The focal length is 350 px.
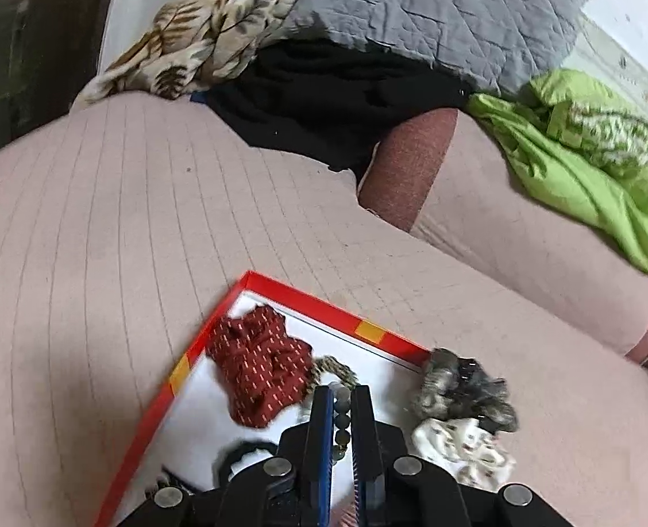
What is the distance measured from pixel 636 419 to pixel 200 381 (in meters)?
0.728

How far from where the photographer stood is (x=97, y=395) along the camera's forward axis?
0.666ft

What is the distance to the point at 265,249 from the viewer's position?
39.6 centimetres

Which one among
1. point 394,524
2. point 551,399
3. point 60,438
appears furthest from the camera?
point 551,399

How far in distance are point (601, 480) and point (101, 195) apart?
74.5 centimetres

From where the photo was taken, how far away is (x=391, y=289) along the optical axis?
431 mm

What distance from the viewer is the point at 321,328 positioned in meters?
0.329

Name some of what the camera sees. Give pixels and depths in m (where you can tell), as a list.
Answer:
- green blanket (610,180): 0.510 m
- grey bead bracelet (341,421)
- red-rimmed white tray (300,297): 0.323 m
- patterned cloth (208,36): 0.552 m

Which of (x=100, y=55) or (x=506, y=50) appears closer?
(x=506, y=50)

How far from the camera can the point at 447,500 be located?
0.194ft

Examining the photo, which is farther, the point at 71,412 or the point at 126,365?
the point at 126,365

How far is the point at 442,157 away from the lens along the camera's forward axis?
21.69 inches

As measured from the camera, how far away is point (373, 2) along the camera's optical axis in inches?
20.70

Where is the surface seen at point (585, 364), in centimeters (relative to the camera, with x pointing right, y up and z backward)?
(46.9, -16.8, -48.6)

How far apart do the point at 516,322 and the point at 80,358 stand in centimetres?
56.2

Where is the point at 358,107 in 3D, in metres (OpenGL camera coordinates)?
(0.056, 0.273, -0.570)

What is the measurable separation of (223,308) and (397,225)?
0.396 meters

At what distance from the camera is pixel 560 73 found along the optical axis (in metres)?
0.503
